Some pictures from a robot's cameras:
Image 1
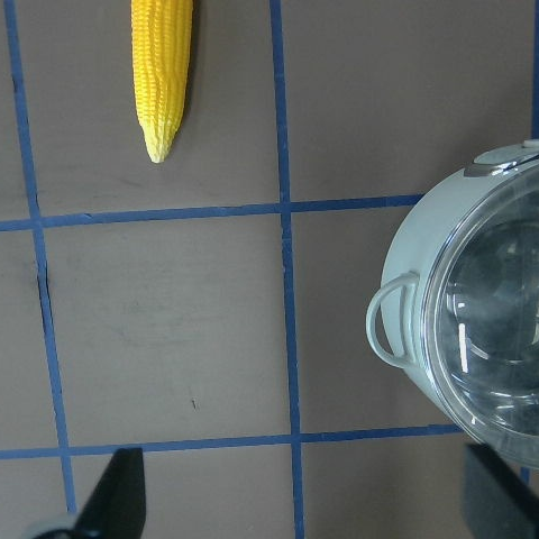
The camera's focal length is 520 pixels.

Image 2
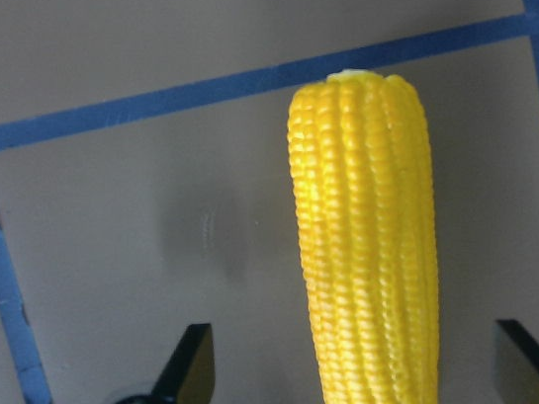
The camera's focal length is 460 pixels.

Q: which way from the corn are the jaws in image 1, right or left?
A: right
